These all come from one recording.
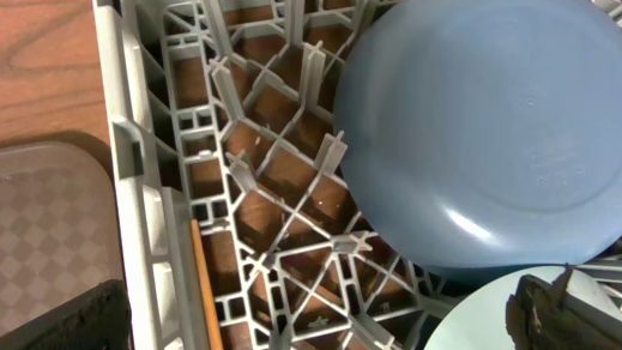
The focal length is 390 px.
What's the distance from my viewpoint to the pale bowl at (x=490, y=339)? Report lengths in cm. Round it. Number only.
18
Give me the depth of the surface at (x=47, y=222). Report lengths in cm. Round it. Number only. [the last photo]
27
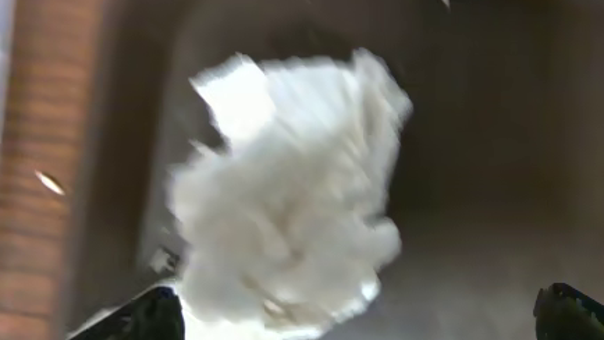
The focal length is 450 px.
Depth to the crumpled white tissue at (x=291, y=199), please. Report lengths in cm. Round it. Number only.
10
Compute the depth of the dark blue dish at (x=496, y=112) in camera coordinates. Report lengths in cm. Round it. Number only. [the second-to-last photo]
20
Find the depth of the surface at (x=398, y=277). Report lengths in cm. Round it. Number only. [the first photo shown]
27
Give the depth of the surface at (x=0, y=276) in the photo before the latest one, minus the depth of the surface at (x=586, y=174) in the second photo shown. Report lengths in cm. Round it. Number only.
14
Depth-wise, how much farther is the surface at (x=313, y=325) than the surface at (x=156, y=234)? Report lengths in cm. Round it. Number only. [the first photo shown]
6
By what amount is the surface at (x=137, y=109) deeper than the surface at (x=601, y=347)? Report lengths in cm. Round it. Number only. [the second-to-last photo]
15
